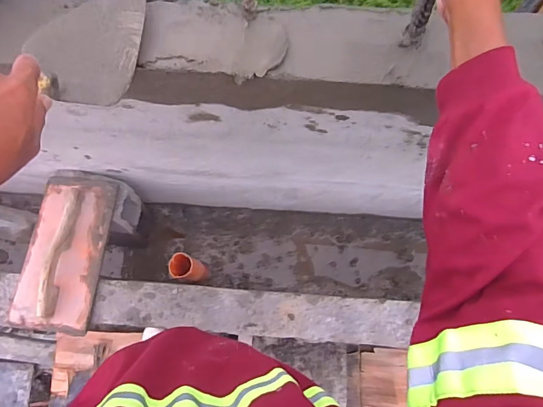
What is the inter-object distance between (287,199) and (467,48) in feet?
2.367

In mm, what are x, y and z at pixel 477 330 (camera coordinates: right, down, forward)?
(152, 94, 295)

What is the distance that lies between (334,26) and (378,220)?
2.346ft

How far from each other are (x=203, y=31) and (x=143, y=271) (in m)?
0.820

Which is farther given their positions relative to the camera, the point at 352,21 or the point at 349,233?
the point at 349,233

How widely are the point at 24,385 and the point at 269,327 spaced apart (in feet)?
3.708

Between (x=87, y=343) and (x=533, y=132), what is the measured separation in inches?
57.81

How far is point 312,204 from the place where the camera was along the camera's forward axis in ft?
3.423

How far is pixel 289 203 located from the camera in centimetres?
106.8

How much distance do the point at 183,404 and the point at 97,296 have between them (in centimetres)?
53.3

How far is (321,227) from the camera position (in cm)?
115.7

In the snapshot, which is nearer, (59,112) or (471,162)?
(471,162)

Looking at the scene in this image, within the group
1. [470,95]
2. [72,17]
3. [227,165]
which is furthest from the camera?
[227,165]

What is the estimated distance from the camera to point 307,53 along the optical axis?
1.568ft

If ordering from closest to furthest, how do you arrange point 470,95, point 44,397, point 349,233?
point 470,95
point 349,233
point 44,397

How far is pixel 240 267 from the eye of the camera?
111.9 centimetres

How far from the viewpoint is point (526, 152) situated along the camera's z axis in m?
0.320

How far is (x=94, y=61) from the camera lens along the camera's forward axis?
441 millimetres

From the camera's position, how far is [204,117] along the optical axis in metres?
0.597

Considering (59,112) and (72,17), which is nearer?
(72,17)

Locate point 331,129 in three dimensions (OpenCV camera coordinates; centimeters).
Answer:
(9.2, -11.5, 60.9)

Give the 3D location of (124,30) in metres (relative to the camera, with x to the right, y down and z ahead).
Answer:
(-0.174, -0.204, 0.455)

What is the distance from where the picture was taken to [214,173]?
0.852 metres
